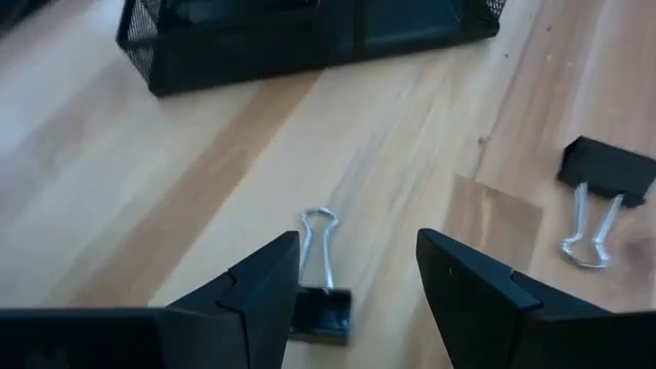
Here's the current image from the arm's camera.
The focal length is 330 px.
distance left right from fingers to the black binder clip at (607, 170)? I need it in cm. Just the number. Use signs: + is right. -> 11.1
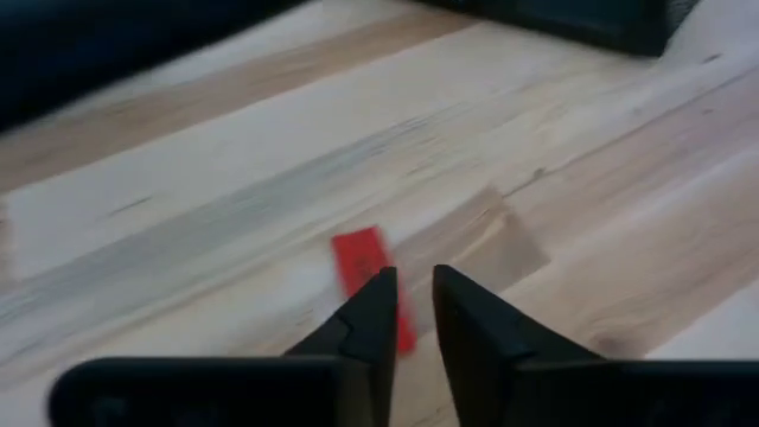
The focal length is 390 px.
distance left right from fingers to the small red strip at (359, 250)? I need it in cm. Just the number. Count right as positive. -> -1.9
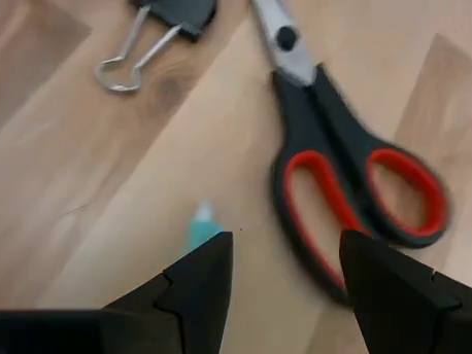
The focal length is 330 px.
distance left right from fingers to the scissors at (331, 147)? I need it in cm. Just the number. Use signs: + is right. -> 1.9
